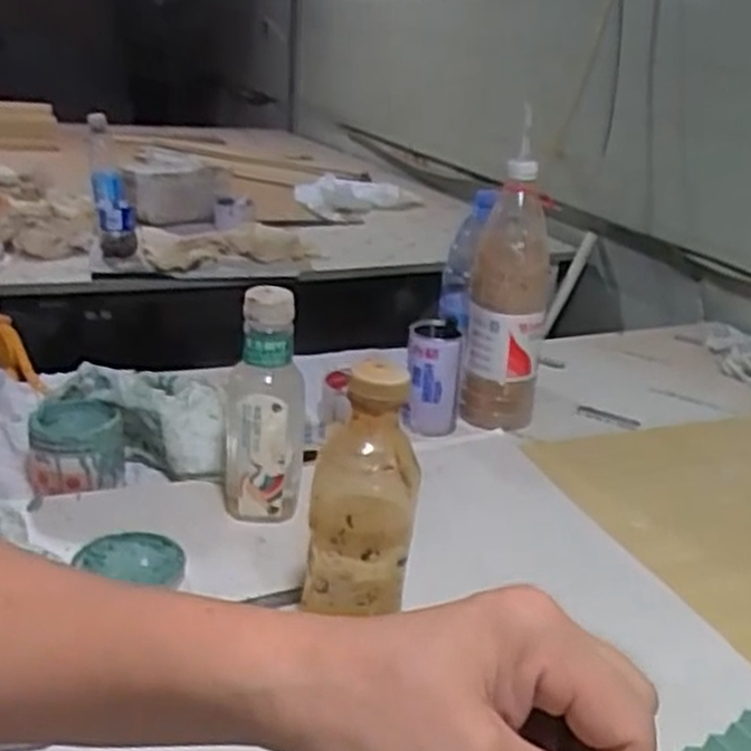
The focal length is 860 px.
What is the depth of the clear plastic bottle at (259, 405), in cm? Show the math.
Edges: (267, 285), (262, 523)
True span: about 20.4 cm
Span in the image = sqrt((267 - 262)^2 + (523 - 285)^2) = 238 px
Depth = focal length * true span / span in the image = 860 * 20.4 / 238 = 73.7 cm
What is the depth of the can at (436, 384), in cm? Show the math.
Edges: (436, 318), (430, 436)
True span: about 13.5 cm
Span in the image = sqrt((436 - 430)^2 + (436 - 318)^2) = 118 px
Depth = focal length * true span / span in the image = 860 * 13.5 / 118 = 98.4 cm
